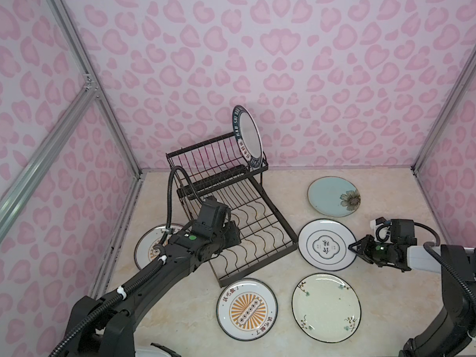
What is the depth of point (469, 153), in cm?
97.5
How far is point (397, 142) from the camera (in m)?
1.172
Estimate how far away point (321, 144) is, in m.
1.183
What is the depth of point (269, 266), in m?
0.942
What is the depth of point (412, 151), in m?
1.202
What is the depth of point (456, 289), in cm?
49.8
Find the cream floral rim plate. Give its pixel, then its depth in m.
(326, 308), 0.862 m
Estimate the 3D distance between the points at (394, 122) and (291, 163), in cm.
42.3
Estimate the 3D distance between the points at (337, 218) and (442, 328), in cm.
53.2
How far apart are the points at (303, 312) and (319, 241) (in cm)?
25.0
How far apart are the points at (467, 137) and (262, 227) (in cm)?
75.0
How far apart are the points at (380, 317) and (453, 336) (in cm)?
31.8
